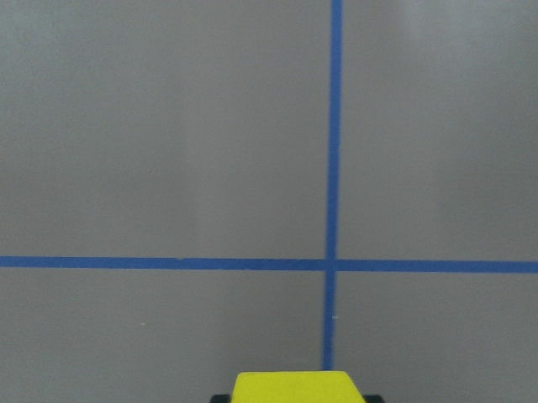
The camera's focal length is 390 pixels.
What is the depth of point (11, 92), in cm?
38.0
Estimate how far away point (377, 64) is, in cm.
36.3
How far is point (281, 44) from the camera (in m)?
0.368
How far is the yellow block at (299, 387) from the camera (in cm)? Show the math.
Actual size ≈ 4.8 cm
Edges: (234, 387), (355, 387)
Apparent size = 355 - 234 = 121 px
Depth = focal length · actual size / apparent size = 390 · 4.8 / 121 = 15.5 cm
